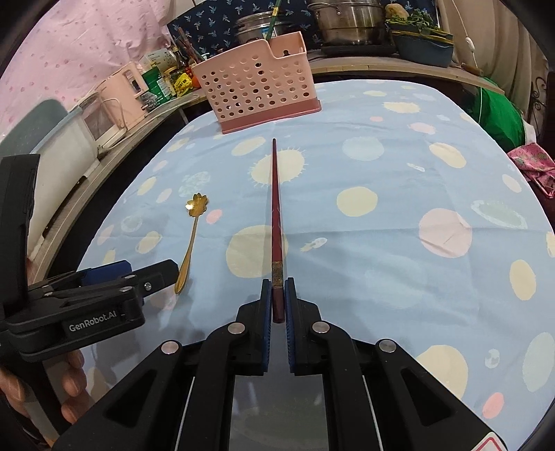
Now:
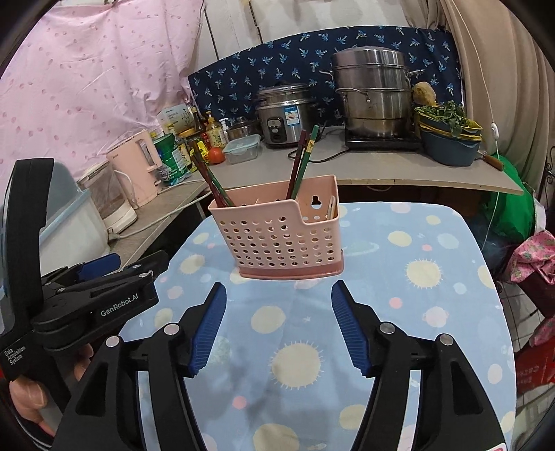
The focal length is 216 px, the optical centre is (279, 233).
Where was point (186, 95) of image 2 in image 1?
[166, 41]
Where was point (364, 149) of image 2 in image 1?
[340, 55]
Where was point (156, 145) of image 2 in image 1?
[142, 75]
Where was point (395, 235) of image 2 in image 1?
[371, 92]
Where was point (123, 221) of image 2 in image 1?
[112, 139]
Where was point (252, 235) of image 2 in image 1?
[230, 79]
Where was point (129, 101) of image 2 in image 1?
[112, 49]
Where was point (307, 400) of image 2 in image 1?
[293, 191]
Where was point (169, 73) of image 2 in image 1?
[148, 23]
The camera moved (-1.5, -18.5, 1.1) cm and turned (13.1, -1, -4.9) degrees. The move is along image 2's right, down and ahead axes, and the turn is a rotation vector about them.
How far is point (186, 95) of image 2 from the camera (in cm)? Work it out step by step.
Match in image 1: (166, 41)
Lens distortion: too large to triangulate
Estimated depth ≈ 99.9 cm
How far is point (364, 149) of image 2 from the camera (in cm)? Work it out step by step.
Match in image 1: (340, 55)
Lens distortion: too large to triangulate
Estimated depth ≈ 66.0 cm
